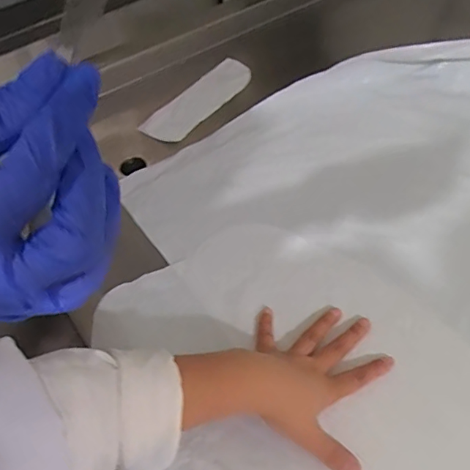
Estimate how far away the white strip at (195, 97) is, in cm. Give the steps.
Opposite edges: (152, 138), (243, 63)
True size: about 17.8 cm
Size in pixels = sqrt((243 - 152)^2 + (138 - 63)^2) = 118 px
Focal length: about 480 px
Depth = focal length * true size / size in pixels = 480 * 17.8 / 118 = 72.4 cm
